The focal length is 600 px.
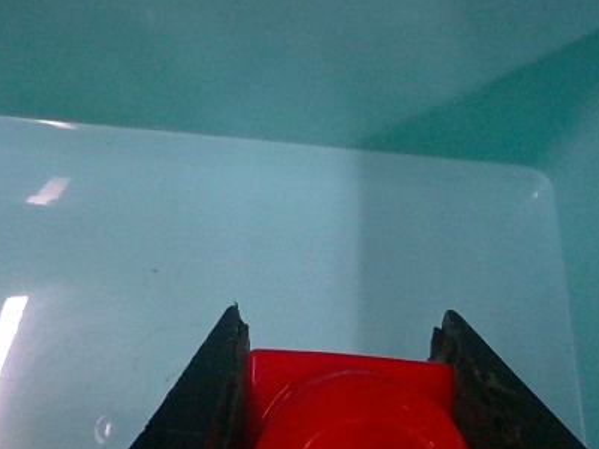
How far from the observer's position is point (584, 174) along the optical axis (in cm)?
21.0

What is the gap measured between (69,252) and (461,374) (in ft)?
0.57

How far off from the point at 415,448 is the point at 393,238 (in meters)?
0.16

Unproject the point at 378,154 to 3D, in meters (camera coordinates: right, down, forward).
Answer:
(0.031, -0.028, 0.240)

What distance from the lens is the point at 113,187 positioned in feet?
0.76

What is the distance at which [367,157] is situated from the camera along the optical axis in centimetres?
24.1

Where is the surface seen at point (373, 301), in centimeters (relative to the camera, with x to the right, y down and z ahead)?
(2.7, 2.8, 22.1)

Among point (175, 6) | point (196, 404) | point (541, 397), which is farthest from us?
point (541, 397)

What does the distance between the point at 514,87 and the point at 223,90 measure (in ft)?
0.33

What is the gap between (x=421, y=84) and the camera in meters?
0.20

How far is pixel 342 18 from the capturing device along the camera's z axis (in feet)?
0.59

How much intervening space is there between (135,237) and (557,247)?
15.7cm

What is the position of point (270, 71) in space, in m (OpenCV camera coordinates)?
(-0.010, -0.052, 0.200)

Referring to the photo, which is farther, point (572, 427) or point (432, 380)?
point (572, 427)

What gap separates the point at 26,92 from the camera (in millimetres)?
218

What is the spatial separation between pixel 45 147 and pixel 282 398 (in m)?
0.19

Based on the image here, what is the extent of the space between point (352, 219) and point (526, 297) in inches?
2.76

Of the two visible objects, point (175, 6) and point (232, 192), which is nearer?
point (175, 6)

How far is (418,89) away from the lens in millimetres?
203

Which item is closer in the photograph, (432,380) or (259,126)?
(432,380)

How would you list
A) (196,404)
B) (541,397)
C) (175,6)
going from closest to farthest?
(196,404) → (175,6) → (541,397)

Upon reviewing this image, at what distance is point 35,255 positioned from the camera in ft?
0.72

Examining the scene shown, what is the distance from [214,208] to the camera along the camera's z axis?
0.759 ft
